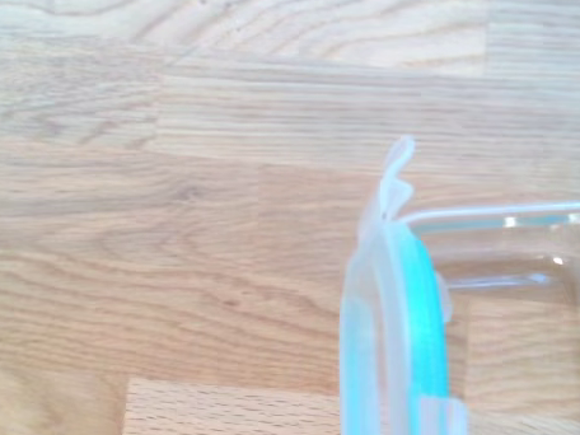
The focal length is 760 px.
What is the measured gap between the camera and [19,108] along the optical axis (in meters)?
0.343

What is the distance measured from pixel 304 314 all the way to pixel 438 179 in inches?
3.48

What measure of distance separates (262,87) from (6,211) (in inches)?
5.05

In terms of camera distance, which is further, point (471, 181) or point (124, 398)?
point (471, 181)

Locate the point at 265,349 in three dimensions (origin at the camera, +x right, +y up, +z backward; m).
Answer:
(-0.011, -0.059, -0.341)

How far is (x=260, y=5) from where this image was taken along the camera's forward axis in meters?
0.358

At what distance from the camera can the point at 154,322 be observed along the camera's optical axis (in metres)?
0.338

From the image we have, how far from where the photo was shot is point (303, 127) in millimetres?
354

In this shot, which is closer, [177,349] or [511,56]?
[177,349]

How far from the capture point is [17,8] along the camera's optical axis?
34.8 cm

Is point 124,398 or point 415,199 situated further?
point 415,199

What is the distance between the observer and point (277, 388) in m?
0.340

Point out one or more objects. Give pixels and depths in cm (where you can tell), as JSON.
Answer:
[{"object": "lid", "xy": [401, 360]}, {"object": "food container", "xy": [564, 349], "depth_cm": 35.3}]

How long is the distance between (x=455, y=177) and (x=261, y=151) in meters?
0.091

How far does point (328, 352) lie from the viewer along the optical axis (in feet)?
1.127

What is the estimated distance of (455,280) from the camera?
351mm

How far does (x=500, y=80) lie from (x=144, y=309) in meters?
0.197

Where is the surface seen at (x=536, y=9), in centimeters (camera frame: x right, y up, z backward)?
(11.7, 9.9, -37.1)
